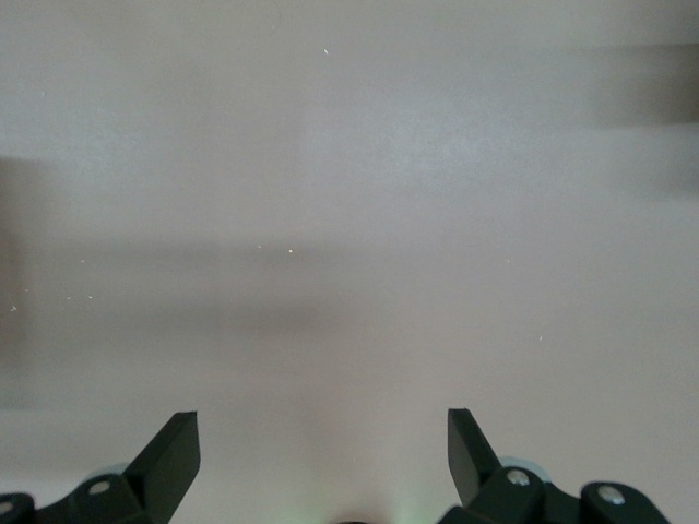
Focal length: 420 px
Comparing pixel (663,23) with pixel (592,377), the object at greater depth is pixel (592,377).
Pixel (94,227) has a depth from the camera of 615 mm.
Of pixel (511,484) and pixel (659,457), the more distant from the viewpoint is pixel (659,457).
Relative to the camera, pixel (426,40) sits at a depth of 557 mm.
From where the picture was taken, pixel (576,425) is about 649 mm away.
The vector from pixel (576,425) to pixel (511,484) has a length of 657 mm.
